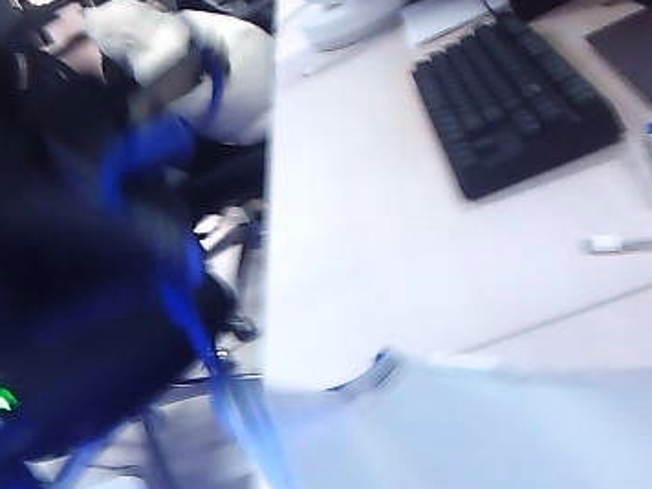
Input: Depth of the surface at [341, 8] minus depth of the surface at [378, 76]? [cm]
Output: The depth gap between the surface at [378, 76] and the farther surface at [341, 8] is 22.6 cm.
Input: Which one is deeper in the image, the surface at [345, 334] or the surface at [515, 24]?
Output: Depth comparison of the surface at [515, 24] and the surface at [345, 334]: the farther is the surface at [515, 24].
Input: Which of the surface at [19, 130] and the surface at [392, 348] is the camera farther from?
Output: From the camera's viewpoint, the farther of the surface at [19, 130] and the surface at [392, 348] is the surface at [392, 348].
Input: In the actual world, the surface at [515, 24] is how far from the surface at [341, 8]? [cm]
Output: As the crow flies, the surface at [515, 24] to the surface at [341, 8] is 48.9 cm.
